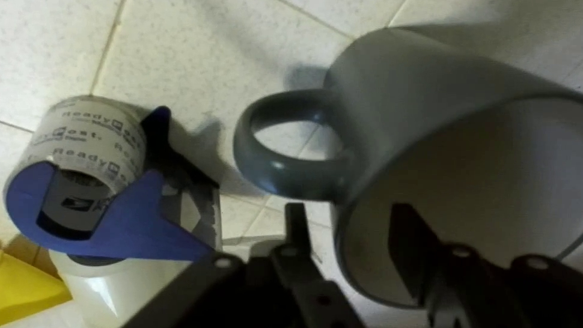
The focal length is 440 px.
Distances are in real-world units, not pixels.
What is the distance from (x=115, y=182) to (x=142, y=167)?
2.7 centimetres

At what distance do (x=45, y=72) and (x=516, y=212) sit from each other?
208 millimetres

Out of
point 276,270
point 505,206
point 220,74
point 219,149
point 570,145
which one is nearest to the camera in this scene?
point 276,270

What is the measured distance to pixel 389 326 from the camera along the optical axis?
14.75 inches

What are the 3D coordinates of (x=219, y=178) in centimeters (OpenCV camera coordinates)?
(-4.1, 0.8, 24.4)

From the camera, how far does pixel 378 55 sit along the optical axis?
0.18 metres

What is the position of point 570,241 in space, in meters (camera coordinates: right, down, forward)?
(0.103, 0.029, 0.169)

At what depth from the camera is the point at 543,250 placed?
175mm

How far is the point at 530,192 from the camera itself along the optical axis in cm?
17.9

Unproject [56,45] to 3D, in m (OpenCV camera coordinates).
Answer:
(-0.100, -0.050, 0.185)

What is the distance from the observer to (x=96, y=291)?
0.20 metres

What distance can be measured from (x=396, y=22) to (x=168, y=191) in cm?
13.3

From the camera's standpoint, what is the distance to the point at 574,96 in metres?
0.13

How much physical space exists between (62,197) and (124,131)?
0.04 m

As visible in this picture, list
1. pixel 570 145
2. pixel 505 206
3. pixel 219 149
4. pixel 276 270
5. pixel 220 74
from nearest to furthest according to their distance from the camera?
pixel 276 270 < pixel 570 145 < pixel 505 206 < pixel 220 74 < pixel 219 149

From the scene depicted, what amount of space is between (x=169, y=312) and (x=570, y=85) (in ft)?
0.82

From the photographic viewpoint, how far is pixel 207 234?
8.04 inches

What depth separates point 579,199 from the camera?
0.16 meters

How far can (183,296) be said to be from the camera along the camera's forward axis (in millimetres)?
102

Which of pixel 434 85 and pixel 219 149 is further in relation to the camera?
pixel 219 149

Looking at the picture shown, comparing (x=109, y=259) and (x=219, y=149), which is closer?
(x=109, y=259)

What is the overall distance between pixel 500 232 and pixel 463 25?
99mm

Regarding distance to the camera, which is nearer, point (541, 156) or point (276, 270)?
point (276, 270)
